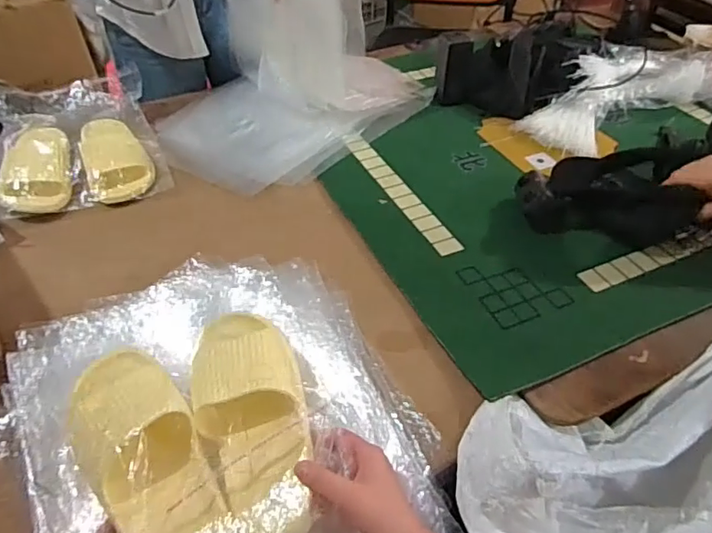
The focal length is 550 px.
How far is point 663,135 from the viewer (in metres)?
1.043

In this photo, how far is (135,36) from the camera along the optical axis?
3.866 ft

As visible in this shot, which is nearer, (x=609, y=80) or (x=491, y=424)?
(x=491, y=424)

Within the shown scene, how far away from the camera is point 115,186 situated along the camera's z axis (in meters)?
0.924

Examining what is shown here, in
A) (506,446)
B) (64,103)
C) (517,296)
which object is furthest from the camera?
(64,103)

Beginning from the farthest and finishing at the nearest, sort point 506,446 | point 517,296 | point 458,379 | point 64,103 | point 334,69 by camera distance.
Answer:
point 64,103, point 334,69, point 517,296, point 458,379, point 506,446

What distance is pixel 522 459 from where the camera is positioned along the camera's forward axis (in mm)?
535

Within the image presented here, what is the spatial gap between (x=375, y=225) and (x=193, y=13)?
0.652m

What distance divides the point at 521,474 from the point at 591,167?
1.896 ft

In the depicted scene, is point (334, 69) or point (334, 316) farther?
point (334, 69)

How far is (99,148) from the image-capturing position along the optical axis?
3.184ft

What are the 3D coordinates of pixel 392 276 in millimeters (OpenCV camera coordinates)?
(54, 15, 799)

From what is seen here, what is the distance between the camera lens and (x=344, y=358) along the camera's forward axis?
649 millimetres

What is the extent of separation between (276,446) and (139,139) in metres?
0.712

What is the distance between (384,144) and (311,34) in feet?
0.744

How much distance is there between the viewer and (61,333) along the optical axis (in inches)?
25.51

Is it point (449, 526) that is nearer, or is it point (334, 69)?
point (449, 526)

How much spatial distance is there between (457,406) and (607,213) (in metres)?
0.397

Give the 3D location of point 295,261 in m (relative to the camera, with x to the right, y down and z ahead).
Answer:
(-0.086, -0.007, 0.801)

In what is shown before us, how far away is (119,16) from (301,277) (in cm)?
78.9

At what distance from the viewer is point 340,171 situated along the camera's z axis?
97.5 centimetres

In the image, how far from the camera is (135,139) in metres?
1.023

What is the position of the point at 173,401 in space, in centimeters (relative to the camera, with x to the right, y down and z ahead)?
(-17.4, 13.0, 53.1)
